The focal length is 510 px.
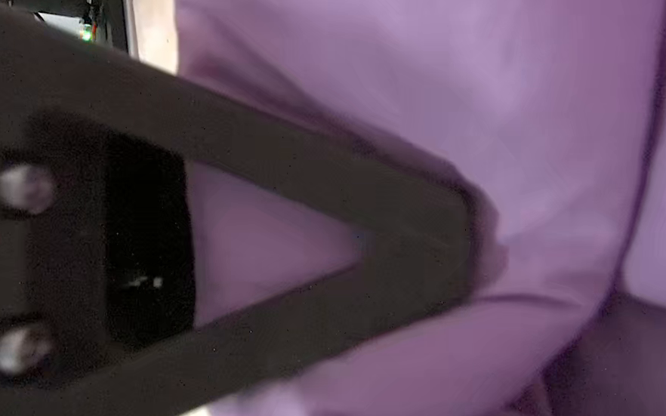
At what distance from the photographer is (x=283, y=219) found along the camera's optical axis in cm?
7.7

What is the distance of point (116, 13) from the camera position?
0.360 meters

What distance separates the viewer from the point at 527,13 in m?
0.059

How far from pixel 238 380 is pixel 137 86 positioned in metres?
0.042

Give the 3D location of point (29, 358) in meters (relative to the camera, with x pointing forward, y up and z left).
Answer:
(0.068, -0.019, 0.042)

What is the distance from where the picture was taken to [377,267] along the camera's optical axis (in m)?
0.078

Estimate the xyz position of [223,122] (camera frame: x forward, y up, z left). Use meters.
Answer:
(0.070, 0.011, 0.015)

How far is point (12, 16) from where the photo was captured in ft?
0.221

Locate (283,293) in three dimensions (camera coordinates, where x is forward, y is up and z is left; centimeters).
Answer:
(7.6, -1.2, 0.8)

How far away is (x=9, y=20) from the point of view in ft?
0.221

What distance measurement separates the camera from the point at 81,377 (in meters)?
0.071

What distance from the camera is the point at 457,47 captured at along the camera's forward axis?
0.064 metres

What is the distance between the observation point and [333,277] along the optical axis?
0.077 m
